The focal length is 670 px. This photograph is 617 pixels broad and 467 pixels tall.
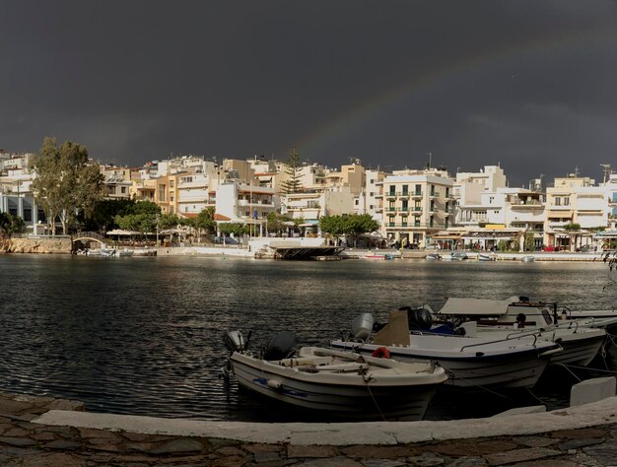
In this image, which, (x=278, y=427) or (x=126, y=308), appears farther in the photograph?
(x=126, y=308)

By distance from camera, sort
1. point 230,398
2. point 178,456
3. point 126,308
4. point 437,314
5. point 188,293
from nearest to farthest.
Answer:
point 178,456 → point 230,398 → point 437,314 → point 126,308 → point 188,293

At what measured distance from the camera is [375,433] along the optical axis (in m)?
7.89

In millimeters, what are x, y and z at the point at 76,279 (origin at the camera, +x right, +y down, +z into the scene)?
(-20861, 4119, 60062)

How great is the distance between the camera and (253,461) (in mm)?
7031

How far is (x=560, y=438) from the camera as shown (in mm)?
7676

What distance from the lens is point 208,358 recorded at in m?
21.5

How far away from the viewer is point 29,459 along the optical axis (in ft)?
22.6

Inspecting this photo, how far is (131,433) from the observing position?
25.6ft

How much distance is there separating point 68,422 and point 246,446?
7.49ft

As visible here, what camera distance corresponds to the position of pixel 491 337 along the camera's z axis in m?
19.2

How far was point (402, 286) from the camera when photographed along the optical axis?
56938 millimetres

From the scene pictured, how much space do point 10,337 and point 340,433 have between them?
21531 millimetres

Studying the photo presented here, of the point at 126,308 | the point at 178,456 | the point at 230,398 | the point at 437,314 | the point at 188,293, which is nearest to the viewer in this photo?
the point at 178,456

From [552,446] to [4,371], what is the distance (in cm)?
1609

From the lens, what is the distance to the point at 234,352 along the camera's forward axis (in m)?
16.5

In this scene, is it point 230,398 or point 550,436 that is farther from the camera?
point 230,398

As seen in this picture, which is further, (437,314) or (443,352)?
(437,314)

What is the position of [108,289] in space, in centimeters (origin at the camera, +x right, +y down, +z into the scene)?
(-1503, 419, 5031)

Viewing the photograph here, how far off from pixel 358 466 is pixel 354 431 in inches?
44.6

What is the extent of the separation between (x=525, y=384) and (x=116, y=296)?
110ft

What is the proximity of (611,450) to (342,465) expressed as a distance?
298 cm

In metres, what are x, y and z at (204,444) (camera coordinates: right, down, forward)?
(-1.17, 2.38, 7.53)
